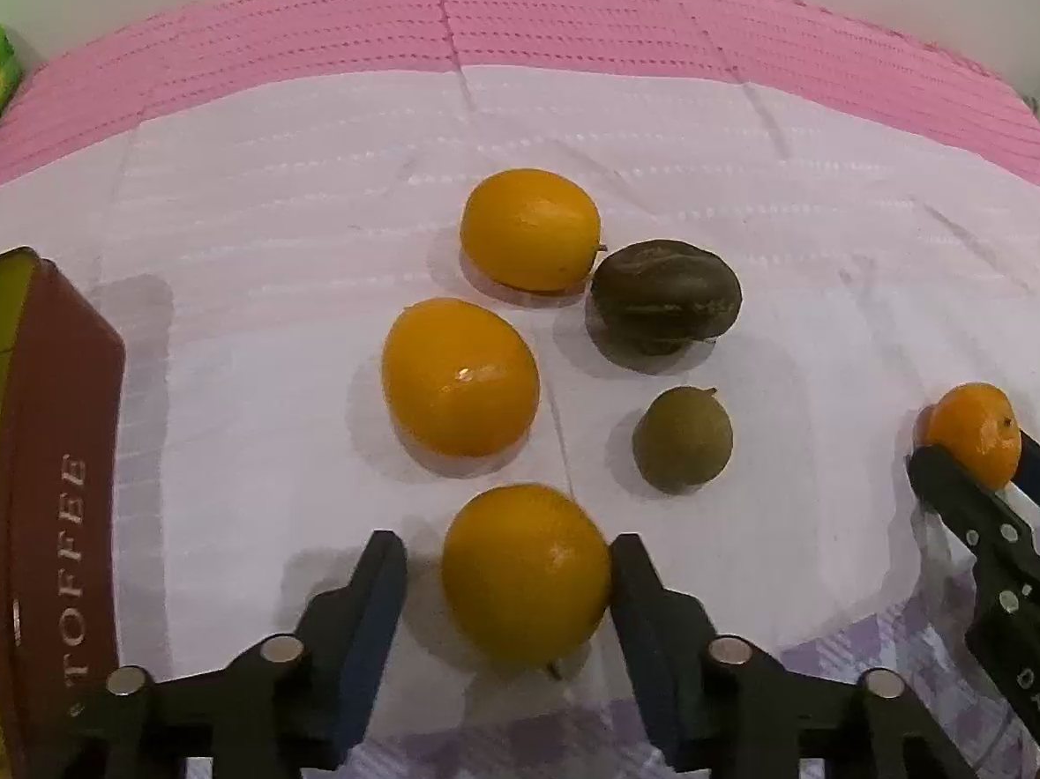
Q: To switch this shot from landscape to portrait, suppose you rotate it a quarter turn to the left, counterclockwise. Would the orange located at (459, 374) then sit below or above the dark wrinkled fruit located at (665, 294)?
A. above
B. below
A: B
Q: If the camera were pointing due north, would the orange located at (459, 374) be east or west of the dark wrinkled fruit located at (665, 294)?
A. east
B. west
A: B
